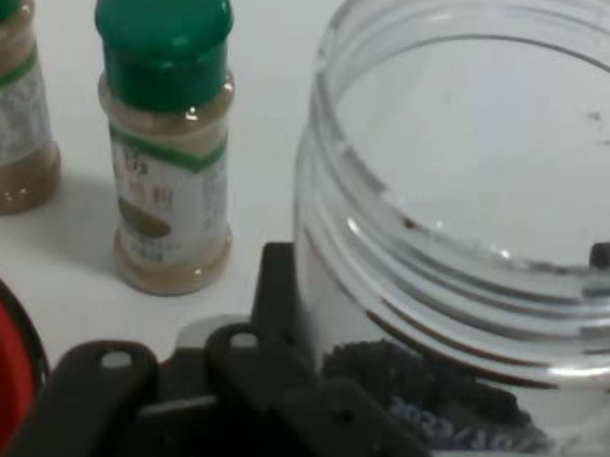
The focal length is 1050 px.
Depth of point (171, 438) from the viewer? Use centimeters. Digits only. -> 14
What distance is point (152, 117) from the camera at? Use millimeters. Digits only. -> 282
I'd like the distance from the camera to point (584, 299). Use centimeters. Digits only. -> 14
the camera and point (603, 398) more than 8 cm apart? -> yep
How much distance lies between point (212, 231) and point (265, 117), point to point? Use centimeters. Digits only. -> 9
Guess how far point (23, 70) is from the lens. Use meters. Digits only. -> 0.32
